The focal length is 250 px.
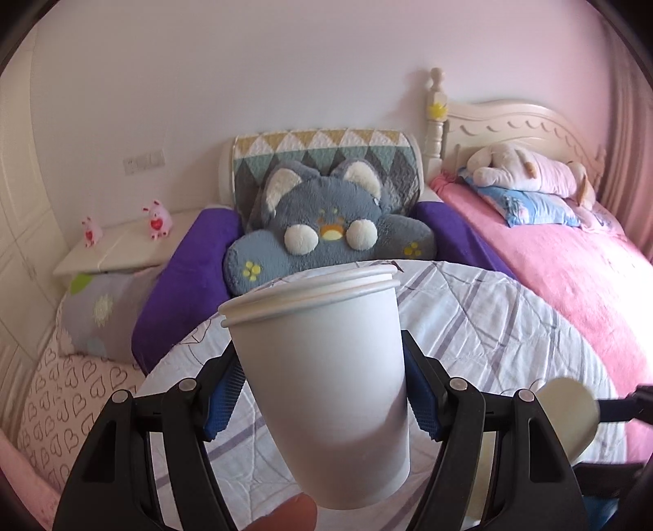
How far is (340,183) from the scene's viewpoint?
73.2 centimetres

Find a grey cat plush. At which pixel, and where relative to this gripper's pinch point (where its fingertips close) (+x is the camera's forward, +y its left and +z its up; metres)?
(331, 221), offset (0.600, -0.031, 0.174)

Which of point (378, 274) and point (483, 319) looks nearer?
point (378, 274)

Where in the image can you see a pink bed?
(571, 266)

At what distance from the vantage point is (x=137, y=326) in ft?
1.371

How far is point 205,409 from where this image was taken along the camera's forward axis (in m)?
0.062

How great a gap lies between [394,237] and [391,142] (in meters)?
0.395

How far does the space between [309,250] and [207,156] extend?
2.171 ft

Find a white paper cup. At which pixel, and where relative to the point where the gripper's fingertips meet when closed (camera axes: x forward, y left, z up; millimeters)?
[327, 368], offset (-64, -2, 7)

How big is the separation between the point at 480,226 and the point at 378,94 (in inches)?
25.52

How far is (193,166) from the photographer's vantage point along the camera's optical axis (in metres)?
0.949

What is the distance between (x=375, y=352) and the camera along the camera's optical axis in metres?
0.071

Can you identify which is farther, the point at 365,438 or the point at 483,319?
the point at 483,319

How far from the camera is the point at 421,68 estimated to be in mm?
738

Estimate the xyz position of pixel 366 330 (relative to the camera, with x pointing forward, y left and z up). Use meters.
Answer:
(0.070, -0.013, -0.018)

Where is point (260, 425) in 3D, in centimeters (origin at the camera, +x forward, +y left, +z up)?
(16.5, 4.7, -12.3)

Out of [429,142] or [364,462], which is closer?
[364,462]

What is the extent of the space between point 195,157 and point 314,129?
1.747 ft

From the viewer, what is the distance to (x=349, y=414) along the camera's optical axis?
6.7 cm

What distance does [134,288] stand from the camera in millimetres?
676
